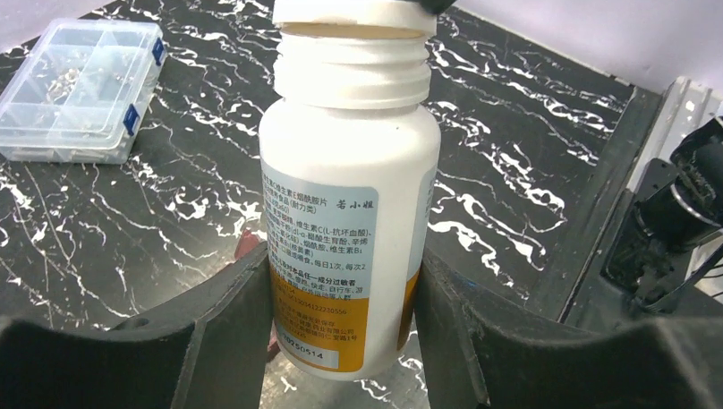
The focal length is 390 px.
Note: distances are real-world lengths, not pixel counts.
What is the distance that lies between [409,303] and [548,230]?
357 millimetres

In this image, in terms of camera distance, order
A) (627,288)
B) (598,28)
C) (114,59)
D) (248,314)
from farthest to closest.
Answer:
(598,28) → (114,59) → (627,288) → (248,314)

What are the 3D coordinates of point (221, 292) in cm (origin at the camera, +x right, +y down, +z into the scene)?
(-3.4, 2.2, 9.4)

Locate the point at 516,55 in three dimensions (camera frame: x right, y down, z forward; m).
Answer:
(0.234, -0.226, 0.590)

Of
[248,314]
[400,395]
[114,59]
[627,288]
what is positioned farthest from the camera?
[114,59]

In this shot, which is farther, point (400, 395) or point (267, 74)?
point (267, 74)

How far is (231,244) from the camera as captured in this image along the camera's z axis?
38.0 cm

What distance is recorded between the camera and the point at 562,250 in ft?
1.358

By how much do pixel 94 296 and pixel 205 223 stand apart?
11.7cm

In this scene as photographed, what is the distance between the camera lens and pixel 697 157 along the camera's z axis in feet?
1.124

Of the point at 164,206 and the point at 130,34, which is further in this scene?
the point at 130,34

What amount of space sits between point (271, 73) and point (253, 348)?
472 millimetres

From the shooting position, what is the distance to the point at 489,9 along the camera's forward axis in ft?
2.144

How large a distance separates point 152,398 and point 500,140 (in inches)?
19.38

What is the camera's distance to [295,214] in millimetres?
98

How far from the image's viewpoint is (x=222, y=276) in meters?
0.105

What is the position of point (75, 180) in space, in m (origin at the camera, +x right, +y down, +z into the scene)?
(-0.308, -0.026, 0.403)

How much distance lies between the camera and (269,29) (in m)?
0.570

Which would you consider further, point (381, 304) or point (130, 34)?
point (130, 34)

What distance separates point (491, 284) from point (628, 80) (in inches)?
18.23

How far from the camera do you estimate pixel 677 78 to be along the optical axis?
22.88 inches

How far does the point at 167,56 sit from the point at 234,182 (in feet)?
0.789

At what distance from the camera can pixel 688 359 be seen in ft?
0.109
